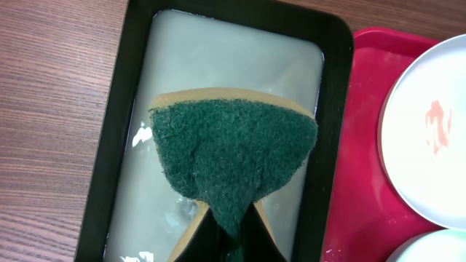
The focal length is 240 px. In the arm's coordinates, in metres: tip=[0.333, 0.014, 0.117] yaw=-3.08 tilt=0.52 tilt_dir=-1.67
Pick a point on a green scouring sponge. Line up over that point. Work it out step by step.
Green scouring sponge: at (235, 134)
Spot straight below the gripper: (230, 215)
Gap right in the image ≈ -0.001 m
Gap up in the image ≈ 0.032 m
Image right, in the arm's axes = (cos(yaw), sin(yaw)) = (cos(-3.08), sin(-3.08)) = (-0.998, -0.062)
Image up, in the arm's axes = (-sin(yaw), cos(yaw)) = (0.062, -0.998)
Move = gap right × image right + gap up × image up = -0.001 × (-0.998, -0.062) + 0.032 × (0.062, -0.998) = (0.003, -0.032) m
Goal = tip + move = (0.333, 0.014) + (0.003, -0.032) = (0.336, -0.018) m
Length of the move = √(0.003² + (-0.032)²) = 0.032 m
Lined up already (within 0.02 m)? 0.032 ≥ 0.02, so no
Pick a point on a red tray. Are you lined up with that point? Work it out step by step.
Red tray: at (373, 223)
Spot straight below the gripper: (230, 215)
Gap right in the image ≈ 0.155 m
Gap up in the image ≈ -0.050 m
Image right, in the arm's axes = (cos(yaw), sin(yaw)) = (cos(-3.08), sin(-3.08)) = (-0.998, -0.062)
Image up, in the arm's axes = (-sin(yaw), cos(yaw)) = (0.062, -0.998)
Move = gap right × image right + gap up × image up = 0.155 × (-0.998, -0.062) + (-0.050) × (0.062, -0.998) = (-0.158, 0.040) m
Goal = tip + move = (0.333, 0.014) + (-0.158, 0.040) = (0.175, 0.054) m
Length of the move = √((-0.158)² + 0.040²) = 0.163 m
Lined up (within 0.02 m)? 0.163 ≥ 0.02, so no
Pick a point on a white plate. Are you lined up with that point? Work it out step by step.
White plate: at (423, 126)
Spot straight below the gripper: (230, 215)
Gap right in the image ≈ 0.209 m
Gap up in the image ≈ 0.048 m
Image right, in the arm's axes = (cos(yaw), sin(yaw)) = (cos(-3.08), sin(-3.08)) = (-0.998, -0.062)
Image up, in the arm's axes = (-sin(yaw), cos(yaw)) = (0.062, -0.998)
Move = gap right × image right + gap up × image up = 0.209 × (-0.998, -0.062) + 0.048 × (0.062, -0.998) = (-0.206, -0.061) m
Goal = tip + move = (0.333, 0.014) + (-0.206, -0.061) = (0.127, -0.047) m
Length of the move = √((-0.206)² + (-0.061)²) = 0.215 m
Lined up (within 0.02 m)? 0.215 ≥ 0.02, so no
